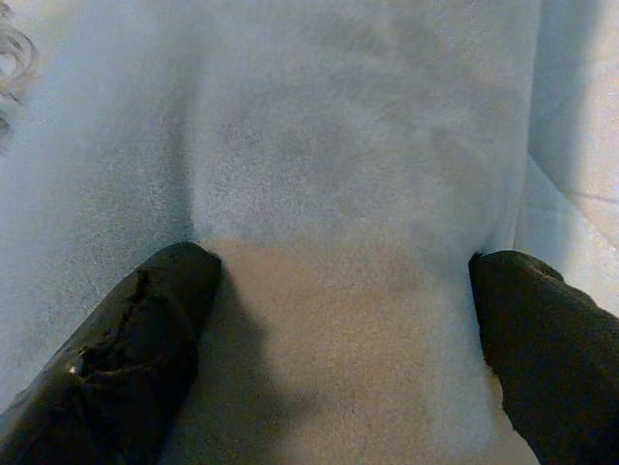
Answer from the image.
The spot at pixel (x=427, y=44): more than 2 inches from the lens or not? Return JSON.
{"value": true}
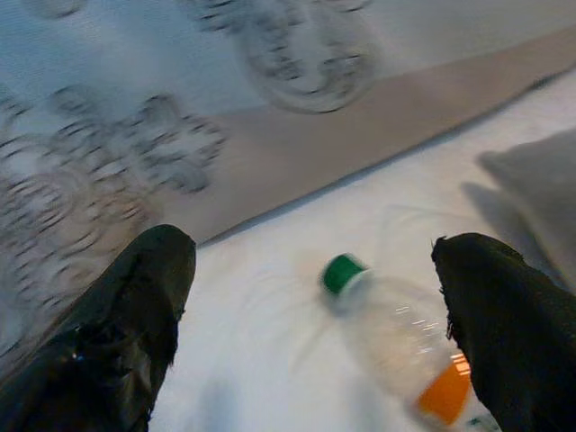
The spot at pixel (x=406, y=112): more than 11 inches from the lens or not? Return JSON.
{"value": true}
